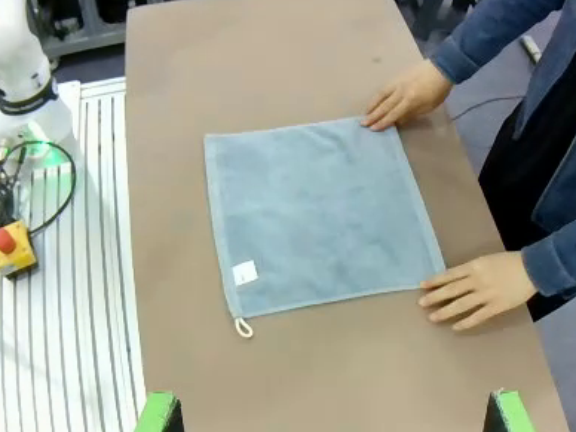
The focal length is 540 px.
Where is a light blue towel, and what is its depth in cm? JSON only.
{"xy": [318, 208], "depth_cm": 86.2}
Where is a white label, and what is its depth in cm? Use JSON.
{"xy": [245, 272], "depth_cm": 80.3}
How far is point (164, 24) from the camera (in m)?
1.03
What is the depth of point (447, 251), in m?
0.86
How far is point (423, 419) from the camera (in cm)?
73.4
